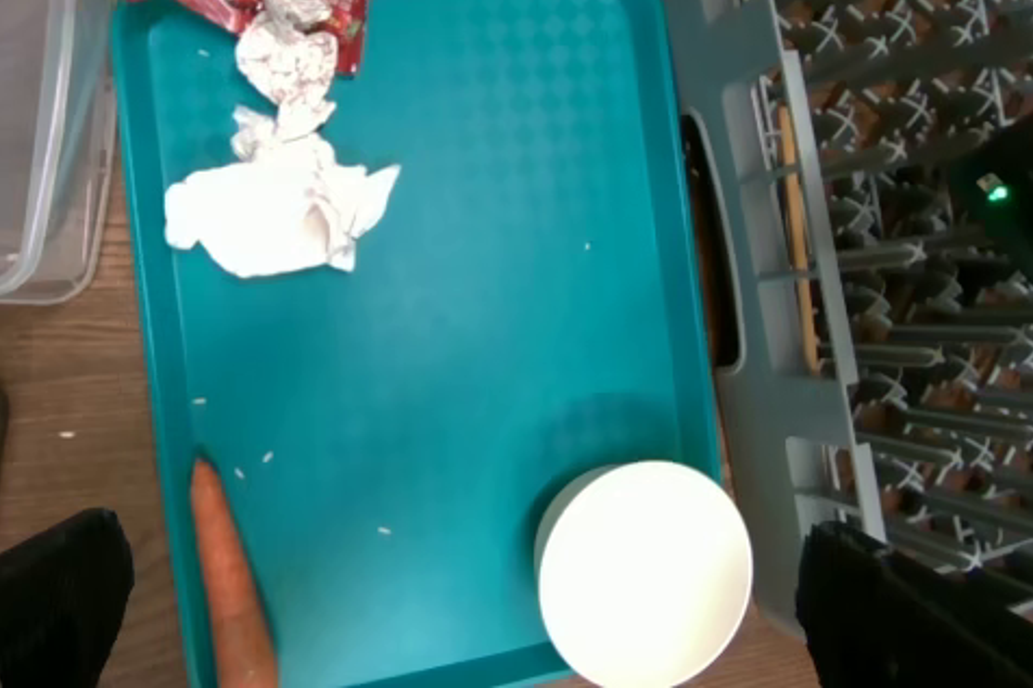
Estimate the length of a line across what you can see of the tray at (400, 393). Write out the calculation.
Real size: about 30.0 cm
Opposite edges: (147, 349), (694, 285)
Apparent size = sqrt((694 - 147)^2 + (349 - 285)^2) = 551 px
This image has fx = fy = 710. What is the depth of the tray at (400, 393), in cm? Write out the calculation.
Depth = focal length * real size / apparent size = 710 * 30.0 / 551 = 38.7 cm
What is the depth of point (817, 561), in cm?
9.2
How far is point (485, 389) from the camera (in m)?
0.395
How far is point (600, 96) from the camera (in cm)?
41.3
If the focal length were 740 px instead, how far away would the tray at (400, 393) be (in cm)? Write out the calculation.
Depth = focal length * real size / apparent size = 740 * 30.0 / 551 = 40.3 cm
